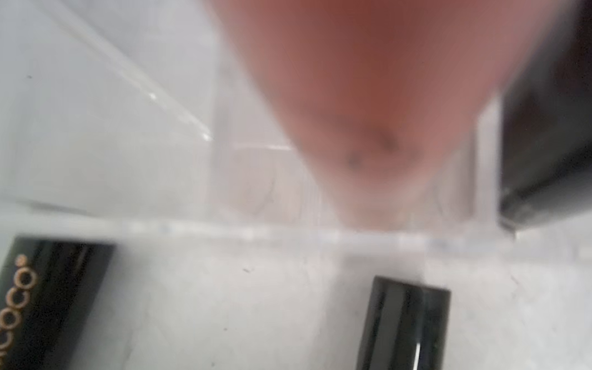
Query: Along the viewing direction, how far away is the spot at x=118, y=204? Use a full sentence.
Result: The z-distance from the camera to the spot at x=118, y=204 is 108 millimetres.
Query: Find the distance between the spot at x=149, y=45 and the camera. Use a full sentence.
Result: The distance from the camera to the spot at x=149, y=45 is 114 millimetres.
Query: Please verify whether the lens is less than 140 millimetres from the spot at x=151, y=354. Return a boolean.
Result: True
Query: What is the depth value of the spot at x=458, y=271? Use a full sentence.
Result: The distance between the lens and the spot at x=458, y=271 is 89 millimetres.
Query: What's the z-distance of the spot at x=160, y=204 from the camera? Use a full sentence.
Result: The spot at x=160, y=204 appears at a camera distance of 106 millimetres.
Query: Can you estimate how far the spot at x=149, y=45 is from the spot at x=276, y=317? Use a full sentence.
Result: distance from the spot at x=276, y=317 to the spot at x=149, y=45 is roughly 77 millimetres
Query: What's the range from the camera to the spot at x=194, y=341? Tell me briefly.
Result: The camera depth at the spot at x=194, y=341 is 98 millimetres.
